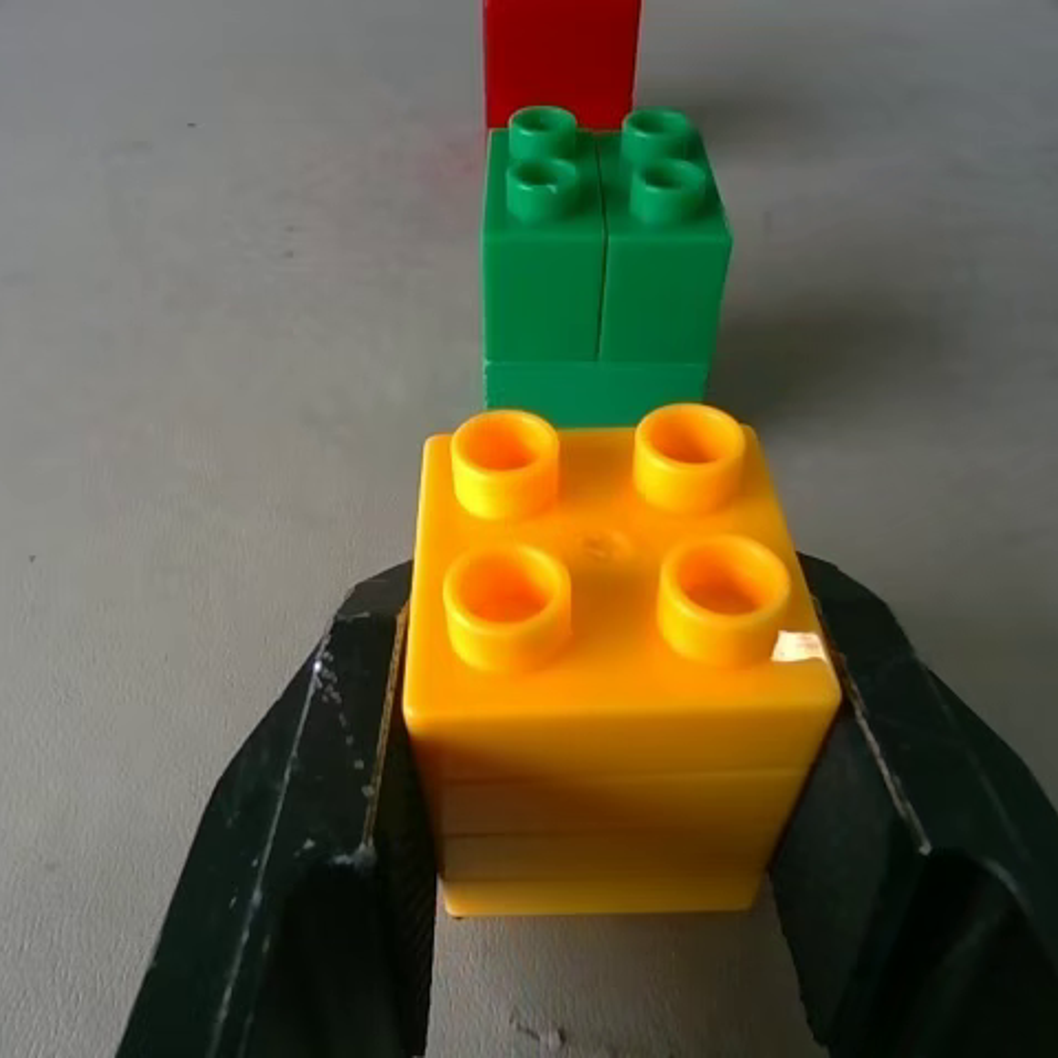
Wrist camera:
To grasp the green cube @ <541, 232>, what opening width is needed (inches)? 0.6 inches
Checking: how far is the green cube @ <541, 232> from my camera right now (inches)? 4.5 inches
